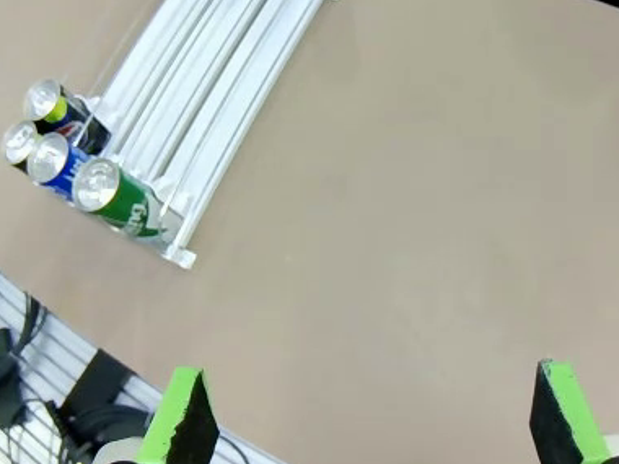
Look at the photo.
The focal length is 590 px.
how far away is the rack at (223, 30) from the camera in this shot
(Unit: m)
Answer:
0.704 m
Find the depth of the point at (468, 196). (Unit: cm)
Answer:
57.2 cm
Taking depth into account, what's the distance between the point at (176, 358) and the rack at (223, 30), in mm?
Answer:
395 mm
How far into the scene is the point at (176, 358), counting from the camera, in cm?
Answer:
60.7 cm
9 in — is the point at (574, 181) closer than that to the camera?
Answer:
no
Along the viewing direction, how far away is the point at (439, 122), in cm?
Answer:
60.1 cm
